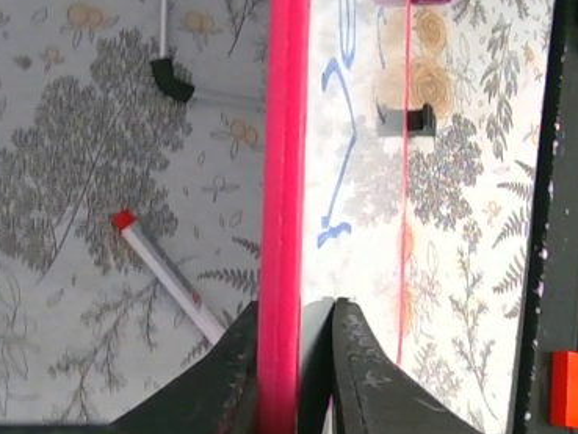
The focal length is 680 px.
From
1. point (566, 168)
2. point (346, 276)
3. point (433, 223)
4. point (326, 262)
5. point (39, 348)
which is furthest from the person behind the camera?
point (566, 168)

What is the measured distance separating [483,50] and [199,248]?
0.854 ft

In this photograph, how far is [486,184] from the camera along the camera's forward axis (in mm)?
454

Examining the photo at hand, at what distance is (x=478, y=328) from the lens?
0.432m

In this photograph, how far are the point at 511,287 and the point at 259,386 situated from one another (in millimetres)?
388

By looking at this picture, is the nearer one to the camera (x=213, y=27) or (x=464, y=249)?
(x=213, y=27)

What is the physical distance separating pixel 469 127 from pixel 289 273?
380 millimetres

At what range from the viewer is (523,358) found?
456 mm

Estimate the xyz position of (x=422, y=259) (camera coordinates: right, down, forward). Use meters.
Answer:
(0.083, 0.026, 0.415)

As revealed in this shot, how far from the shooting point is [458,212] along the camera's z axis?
0.437 meters

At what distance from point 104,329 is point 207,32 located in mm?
163

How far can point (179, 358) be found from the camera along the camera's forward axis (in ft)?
1.071

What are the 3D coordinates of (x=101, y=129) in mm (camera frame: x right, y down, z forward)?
(-89, -41, 323)

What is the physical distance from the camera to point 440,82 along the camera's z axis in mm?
446

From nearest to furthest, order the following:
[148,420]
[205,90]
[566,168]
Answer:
1. [148,420]
2. [205,90]
3. [566,168]

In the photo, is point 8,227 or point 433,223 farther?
point 433,223

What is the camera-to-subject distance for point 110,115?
12.85 inches

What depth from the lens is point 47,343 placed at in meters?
0.297

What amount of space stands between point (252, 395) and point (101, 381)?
23.1 centimetres

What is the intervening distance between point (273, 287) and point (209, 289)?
244 millimetres

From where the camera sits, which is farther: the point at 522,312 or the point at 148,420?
the point at 522,312

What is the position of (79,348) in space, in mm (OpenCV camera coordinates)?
(-94, 59, 303)

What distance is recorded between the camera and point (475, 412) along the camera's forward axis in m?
0.420
